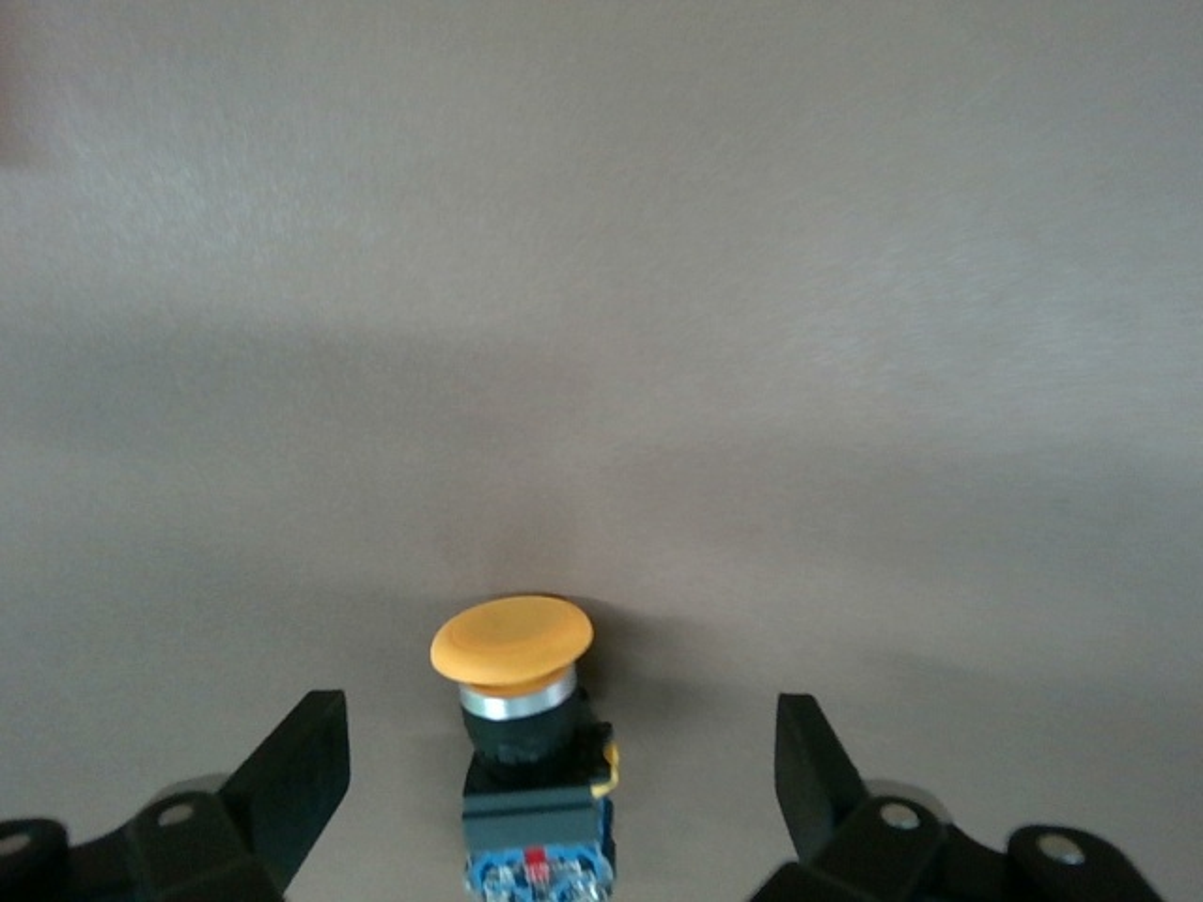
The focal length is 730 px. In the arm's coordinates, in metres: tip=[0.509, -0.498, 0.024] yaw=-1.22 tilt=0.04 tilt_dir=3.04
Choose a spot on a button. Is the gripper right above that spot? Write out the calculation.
Button: at (525, 754)
Where the gripper would land: (563, 724)
Gap right in the image ≈ -0.009 m
Gap up in the image ≈ -0.006 m
Image right, in the arm's axes = (cos(yaw), sin(yaw)) = (cos(-1.22), sin(-1.22)) = (0.344, -0.939)
Image up, in the arm's axes = (-sin(yaw), cos(yaw)) = (0.939, 0.344)
Move = gap right · image right + gap up · image up = -0.009 · (0.344, -0.939) + (-0.006) · (0.939, 0.344) = (-0.009, 0.006) m
Goal = tip + move = (0.509, -0.498) + (-0.009, 0.006) = (0.500, -0.492) m
Distance to move = √((-0.009)² + 0.006²) = 0.011 m
Lined up (within 0.02 m)? 0.011 < 0.02, so yes
